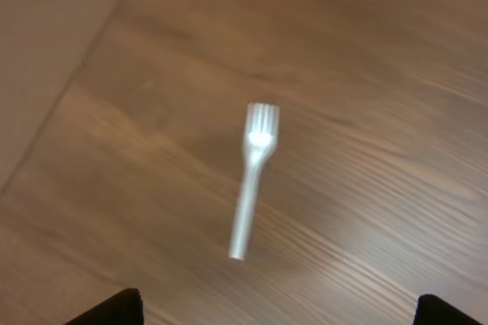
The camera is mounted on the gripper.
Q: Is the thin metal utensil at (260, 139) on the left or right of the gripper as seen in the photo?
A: Left
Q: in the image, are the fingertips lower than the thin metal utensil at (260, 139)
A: Yes
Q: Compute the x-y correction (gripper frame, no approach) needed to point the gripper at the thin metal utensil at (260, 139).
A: Left 2.2 cm / down 4.7 cm
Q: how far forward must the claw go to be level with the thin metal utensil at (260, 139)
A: Around 29.2 cm
